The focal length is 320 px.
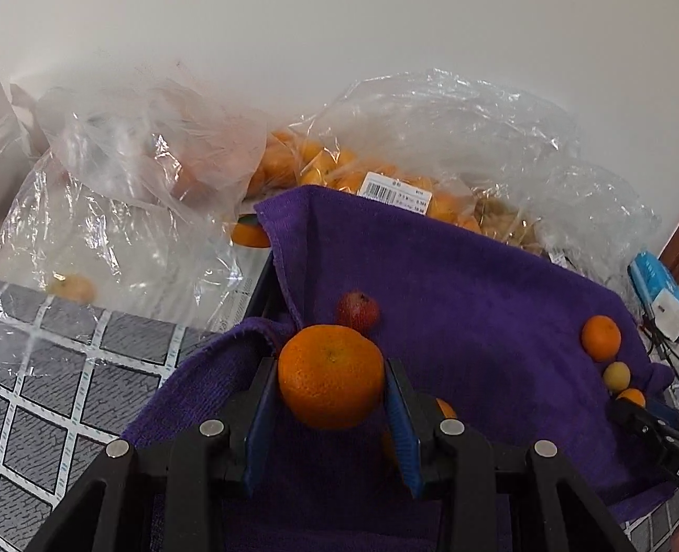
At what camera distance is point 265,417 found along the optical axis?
0.279 ft

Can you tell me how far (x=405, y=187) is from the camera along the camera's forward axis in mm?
254

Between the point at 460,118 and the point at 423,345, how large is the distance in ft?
0.723

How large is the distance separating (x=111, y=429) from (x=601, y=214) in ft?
1.552

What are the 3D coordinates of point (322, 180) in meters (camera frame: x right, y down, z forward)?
(-0.013, -0.078, 0.255)

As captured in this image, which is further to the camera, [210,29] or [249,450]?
[210,29]

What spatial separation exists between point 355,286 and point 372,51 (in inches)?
9.51

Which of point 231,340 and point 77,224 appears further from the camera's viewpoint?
point 77,224

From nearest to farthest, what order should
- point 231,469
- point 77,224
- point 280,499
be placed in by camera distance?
point 231,469, point 280,499, point 77,224

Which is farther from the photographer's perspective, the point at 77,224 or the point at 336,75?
the point at 336,75

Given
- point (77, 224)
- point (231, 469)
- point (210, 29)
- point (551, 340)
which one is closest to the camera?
point (231, 469)

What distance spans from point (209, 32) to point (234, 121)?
0.131m

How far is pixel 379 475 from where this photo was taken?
116 mm

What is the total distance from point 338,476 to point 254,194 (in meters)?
0.217

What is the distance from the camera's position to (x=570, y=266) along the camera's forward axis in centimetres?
26.0

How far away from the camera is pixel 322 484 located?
10.8 cm

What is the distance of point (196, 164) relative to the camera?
0.185m

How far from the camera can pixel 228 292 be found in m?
0.144

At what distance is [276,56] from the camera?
0.267m

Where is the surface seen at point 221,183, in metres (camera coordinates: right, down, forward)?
(-0.075, -0.060, 0.190)

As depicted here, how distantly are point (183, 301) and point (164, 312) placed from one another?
0.039ft

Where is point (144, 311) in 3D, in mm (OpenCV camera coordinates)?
(-102, 18, 145)

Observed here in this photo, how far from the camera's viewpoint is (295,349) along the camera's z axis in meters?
0.105
